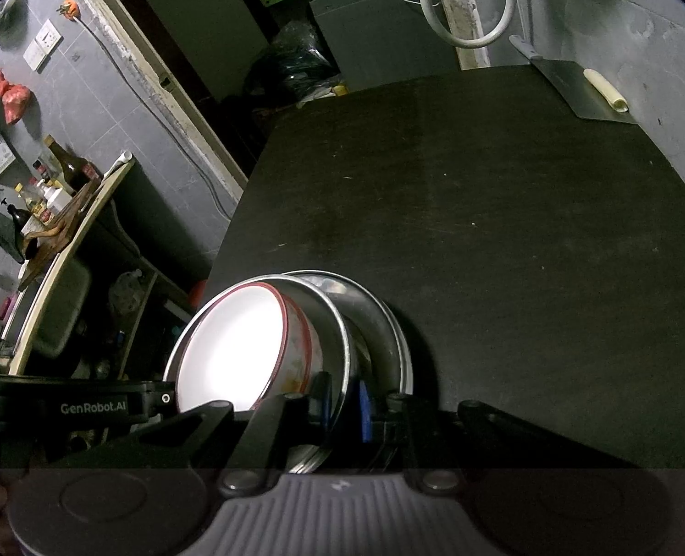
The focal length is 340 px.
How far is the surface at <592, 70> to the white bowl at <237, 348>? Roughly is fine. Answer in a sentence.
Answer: Measured point to point, the surface at <592, 70> and the white bowl at <237, 348> are 50 centimetres apart.
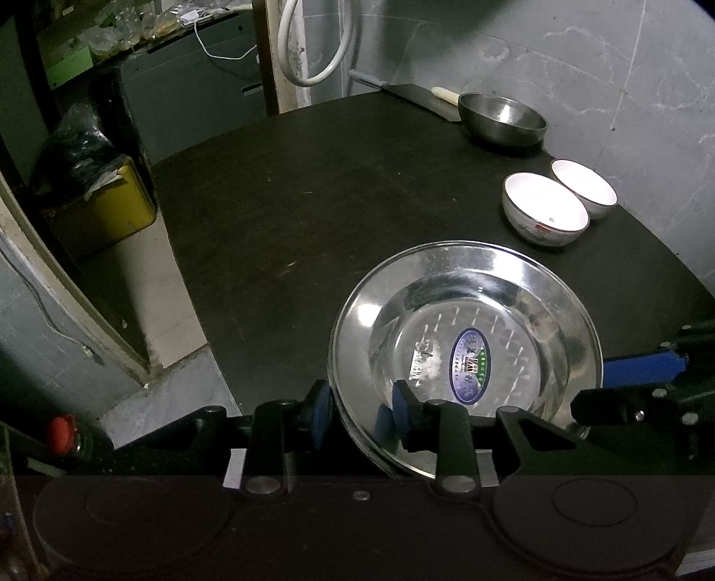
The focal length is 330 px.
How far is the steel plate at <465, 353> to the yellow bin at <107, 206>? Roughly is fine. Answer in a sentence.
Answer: Measured point to point, the steel plate at <465, 353> and the yellow bin at <107, 206> are 165 centimetres apart.
